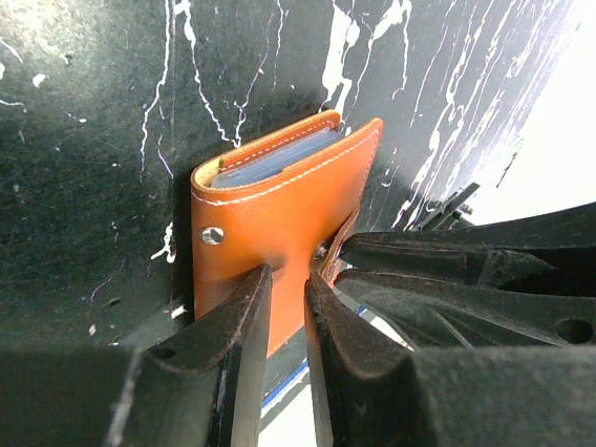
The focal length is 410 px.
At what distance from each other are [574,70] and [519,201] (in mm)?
213

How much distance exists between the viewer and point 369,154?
15.3 cm

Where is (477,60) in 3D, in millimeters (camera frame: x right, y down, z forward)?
(114, -103, 261)

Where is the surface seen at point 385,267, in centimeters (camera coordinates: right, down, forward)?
(3.7, 1.8, 17.4)

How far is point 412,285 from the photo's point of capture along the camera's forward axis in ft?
0.488

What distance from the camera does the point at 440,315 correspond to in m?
0.153

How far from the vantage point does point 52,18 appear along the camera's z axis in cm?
6.7

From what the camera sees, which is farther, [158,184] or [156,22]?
[158,184]

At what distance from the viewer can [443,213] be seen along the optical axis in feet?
1.451

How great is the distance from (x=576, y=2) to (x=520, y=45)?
15.6 cm

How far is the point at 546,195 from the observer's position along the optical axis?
0.657 m

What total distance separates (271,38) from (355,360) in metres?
0.084

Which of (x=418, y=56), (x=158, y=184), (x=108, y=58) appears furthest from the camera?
(x=418, y=56)

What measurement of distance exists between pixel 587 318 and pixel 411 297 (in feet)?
0.172

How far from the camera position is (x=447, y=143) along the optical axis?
31.1 centimetres

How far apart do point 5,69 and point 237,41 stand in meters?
0.052

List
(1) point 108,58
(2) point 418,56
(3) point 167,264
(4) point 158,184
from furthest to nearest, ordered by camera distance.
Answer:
(2) point 418,56
(3) point 167,264
(4) point 158,184
(1) point 108,58

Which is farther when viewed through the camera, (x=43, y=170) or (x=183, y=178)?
(x=183, y=178)

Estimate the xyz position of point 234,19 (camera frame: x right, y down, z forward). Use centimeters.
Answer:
(-1.5, -4.8, 9.6)

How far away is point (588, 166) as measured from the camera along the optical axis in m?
0.603

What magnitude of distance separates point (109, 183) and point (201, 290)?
0.176ft

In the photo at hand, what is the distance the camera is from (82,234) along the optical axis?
0.095m

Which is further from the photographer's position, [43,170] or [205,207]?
[205,207]
